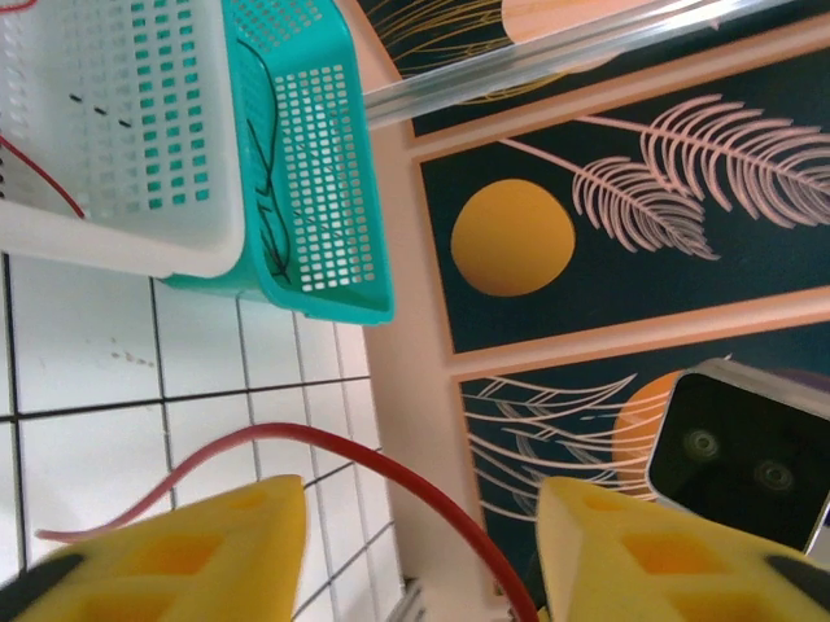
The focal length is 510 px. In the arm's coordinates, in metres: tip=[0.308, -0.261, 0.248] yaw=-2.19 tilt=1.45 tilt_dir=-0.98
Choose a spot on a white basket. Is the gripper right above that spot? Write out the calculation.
White basket: at (117, 100)
Going straight down, the gripper lands: left of the picture
Error right in the picture ≈ -0.013 m (measured parallel to the ground, though from here the point appears right of the landing spot)
Error up in the picture ≈ 0.259 m
Picture right, in the arm's axes = (cos(yaw), sin(yaw)) = (cos(-2.19), sin(-2.19)) = (-0.580, -0.814)
Picture up, in the arm's axes = (-sin(yaw), cos(yaw)) = (0.814, -0.580)
Move = error right × picture right + error up × picture up = -0.013 × (-0.580, -0.814) + 0.259 × (0.814, -0.580) = (0.218, -0.140) m
Goal = tip + move = (0.308, -0.261) + (0.218, -0.140) = (0.526, -0.401) m
Length of the move = √(0.218² + (-0.140)²) = 0.259 m
Lined up (within 0.02 m)? 0.259 ≥ 0.02, so no
